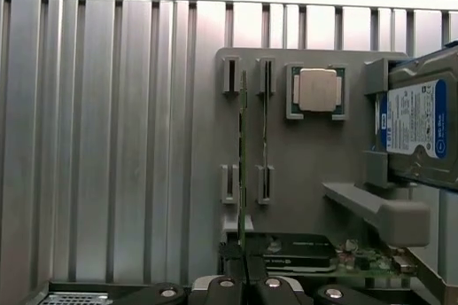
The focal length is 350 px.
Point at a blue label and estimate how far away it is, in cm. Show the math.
Pixel: (441, 86)
Edge pixels: (441, 80), (441, 158)
Span in pixels = 158 - 80 = 78 px
Physical span ~ 5.8 cm
Depth = focal length * physical span / span in pixels = 350 * 5.8 / 78 = 26.0 cm
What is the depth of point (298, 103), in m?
0.36
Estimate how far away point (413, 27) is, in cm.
38.5
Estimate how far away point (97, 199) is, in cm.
36.9
